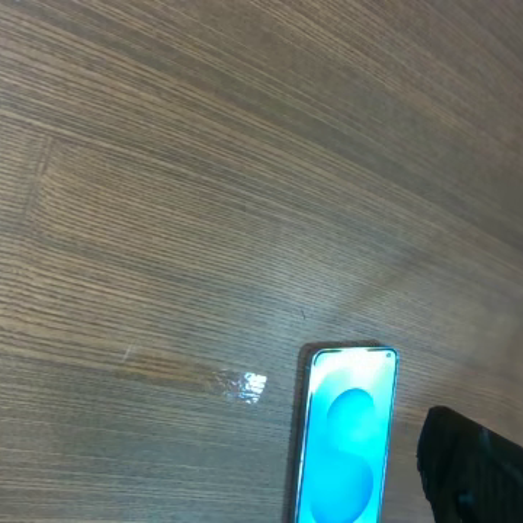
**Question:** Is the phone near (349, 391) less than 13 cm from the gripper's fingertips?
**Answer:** No

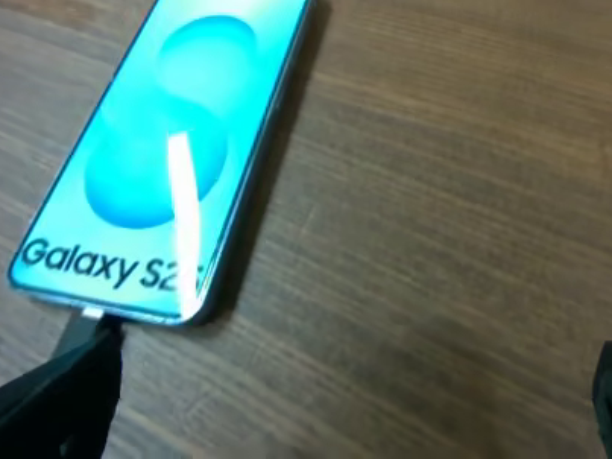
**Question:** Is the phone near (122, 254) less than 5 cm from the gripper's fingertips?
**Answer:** No

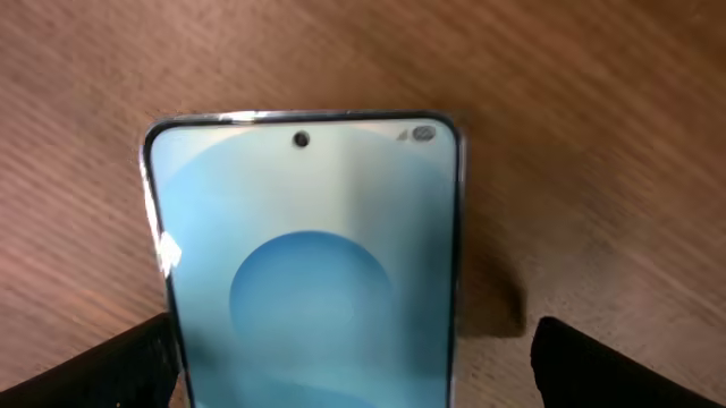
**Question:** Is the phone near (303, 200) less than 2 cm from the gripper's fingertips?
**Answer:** No

